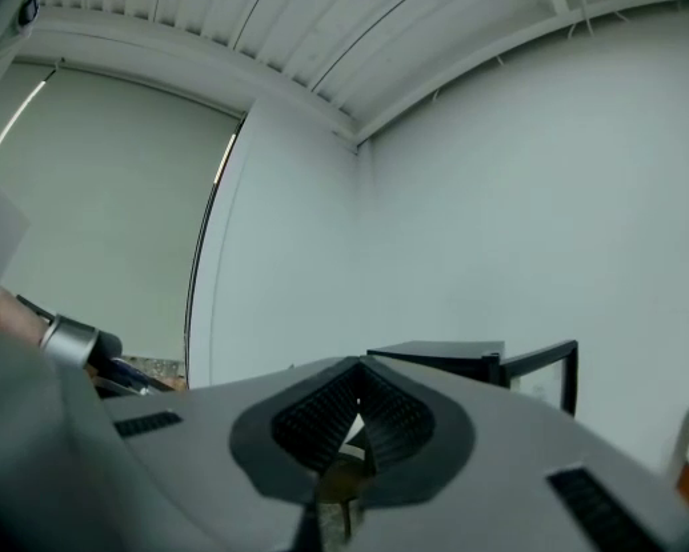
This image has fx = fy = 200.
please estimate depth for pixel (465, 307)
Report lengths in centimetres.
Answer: 88.7 cm.
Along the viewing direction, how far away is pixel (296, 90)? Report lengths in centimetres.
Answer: 117.1 cm.
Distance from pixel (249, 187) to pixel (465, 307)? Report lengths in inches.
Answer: 51.7 in.
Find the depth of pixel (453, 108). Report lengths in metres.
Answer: 0.996 m.
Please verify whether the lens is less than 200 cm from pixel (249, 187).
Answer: Yep.
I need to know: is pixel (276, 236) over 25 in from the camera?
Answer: Yep.
